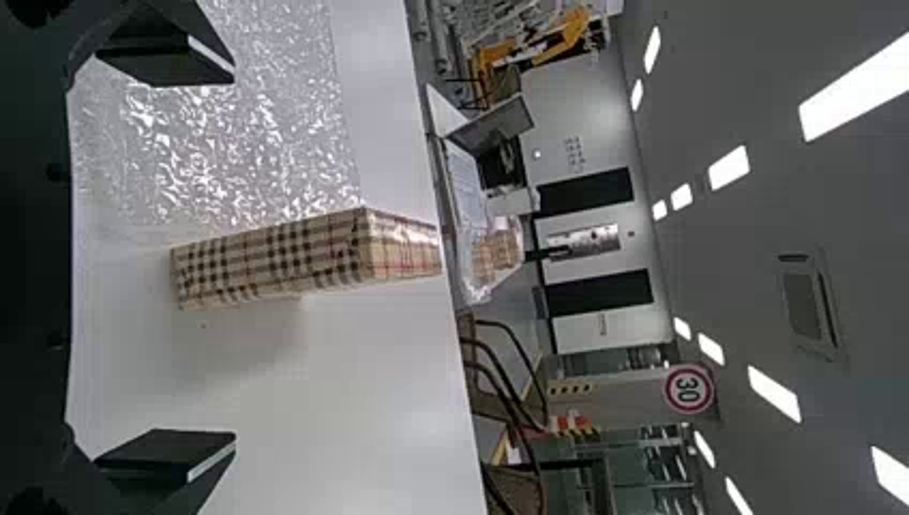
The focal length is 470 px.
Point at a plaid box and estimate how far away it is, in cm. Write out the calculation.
Position in the image: (299, 258)
Edge pixels: (299, 223), (309, 290)
Span in the image = sqrt((309 - 299)**2 + (290 - 223)**2) = 68 px
True span ~ 3.1 cm
Distance from the camera = focal length * true span / span in the image = 470 * 3.1 / 68 = 21.4 cm
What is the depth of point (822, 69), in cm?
300.6
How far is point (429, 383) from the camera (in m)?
0.540
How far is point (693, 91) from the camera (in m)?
5.826
